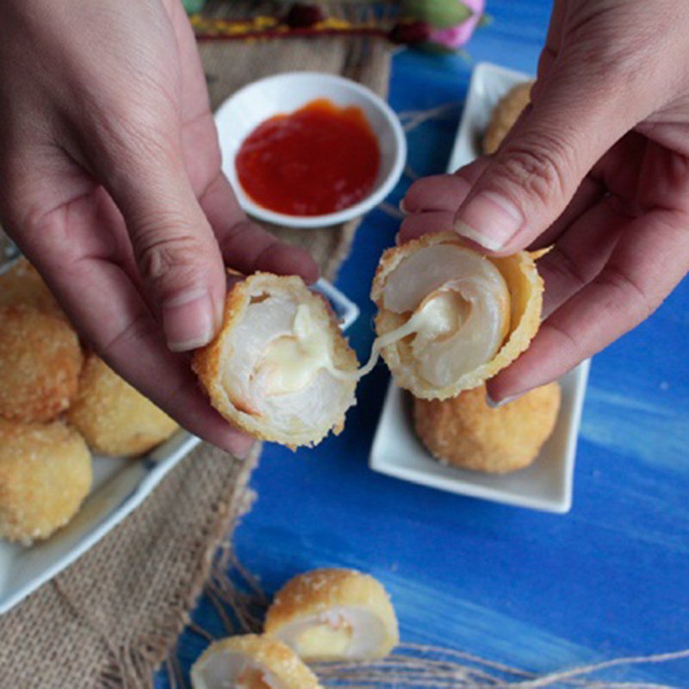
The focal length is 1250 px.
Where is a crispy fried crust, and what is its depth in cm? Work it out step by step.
Position in the image: (223, 352)
Edges: (264, 273), (270, 440)
Size in pixels = sqrt((270 - 264)^2 + (440 - 273)^2) = 167 px
True size: about 4.0 cm
Depth = focal length * true size / size in pixels = 1250 * 4.0 / 167 = 29.9 cm
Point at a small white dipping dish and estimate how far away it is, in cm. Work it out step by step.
Position in the image: (291, 101)
Edges: (215, 114), (405, 156)
Size in pixels = sqrt((405 - 215)^2 + (156 - 114)^2) = 195 px
True size: about 7.1 cm
Depth = focal length * true size / size in pixels = 1250 * 7.1 / 195 = 45.5 cm
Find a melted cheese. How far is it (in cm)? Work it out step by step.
Position in the image: (296, 356)
Edges: (267, 394), (319, 325)
Size in pixels = sqrt((319 - 267)^2 + (394 - 325)^2) = 86 px
True size: about 2.1 cm
Depth = focal length * true size / size in pixels = 1250 * 2.1 / 86 = 30.5 cm
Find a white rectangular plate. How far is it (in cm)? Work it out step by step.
Position in the image: (397, 406)
Edges: (480, 65), (490, 499)
Size in pixels = sqrt((490 - 480)^2 + (499 - 65)^2) = 434 px
True size: about 13.2 cm
Depth = focal length * true size / size in pixels = 1250 * 13.2 / 434 = 38.0 cm
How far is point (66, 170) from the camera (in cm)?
31.6
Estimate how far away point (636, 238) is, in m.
0.333
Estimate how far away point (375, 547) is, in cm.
38.1
